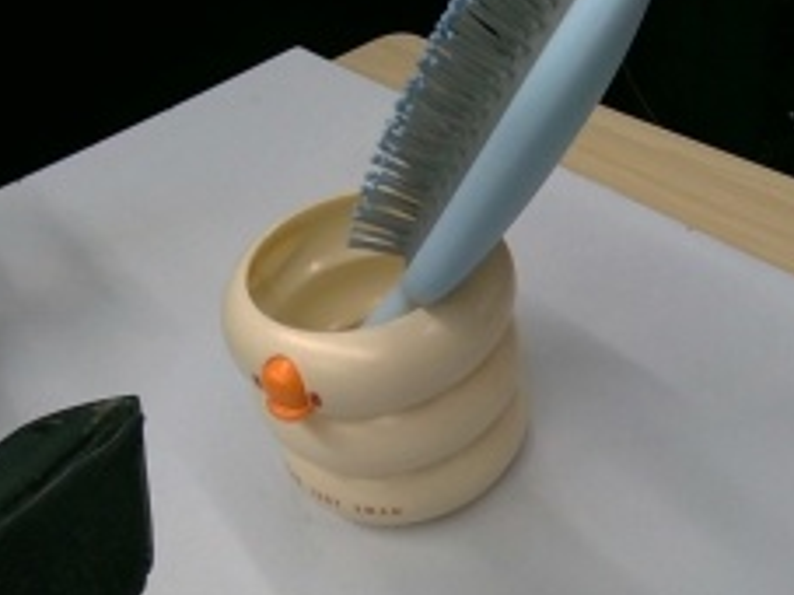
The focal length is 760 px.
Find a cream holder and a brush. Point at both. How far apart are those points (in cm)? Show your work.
Cream holder: at (390, 400), depth ~ 23.9 cm
Brush: at (540, 22), depth ~ 17.4 cm
Difference in the image plane ~ 9.8 cm
Depth difference = 23.9 - 17.4 = 6.5 cm
Distance = sqrt(difference in the image plane**2 + depth difference**2) = sqrt(9.8**2 + 6.5**2) = 11.8 cm
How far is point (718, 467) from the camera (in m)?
0.293
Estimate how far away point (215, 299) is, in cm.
42.1
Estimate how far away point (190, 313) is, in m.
0.414
